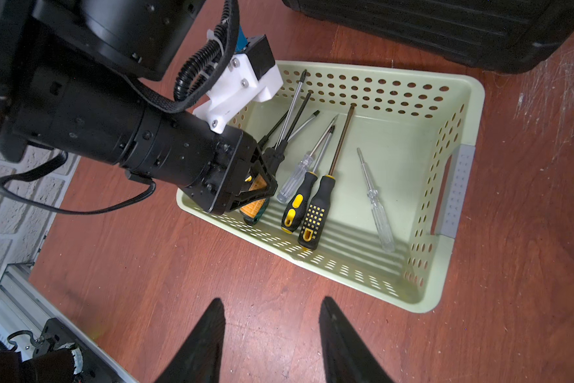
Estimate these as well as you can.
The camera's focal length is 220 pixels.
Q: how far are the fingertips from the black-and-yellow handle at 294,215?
Approximately 19.9 centimeters.
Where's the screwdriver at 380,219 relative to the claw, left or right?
Right.
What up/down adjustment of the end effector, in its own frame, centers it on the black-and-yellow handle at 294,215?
Down 7.5 centimeters.
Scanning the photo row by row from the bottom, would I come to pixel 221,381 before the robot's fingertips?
Yes.
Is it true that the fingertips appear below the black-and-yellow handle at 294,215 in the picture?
Yes.
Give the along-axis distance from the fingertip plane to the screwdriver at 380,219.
Approximately 16.3 centimeters.
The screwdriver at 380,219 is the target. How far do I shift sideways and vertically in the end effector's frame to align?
Right 12.8 centimeters, down 6.7 centimeters.
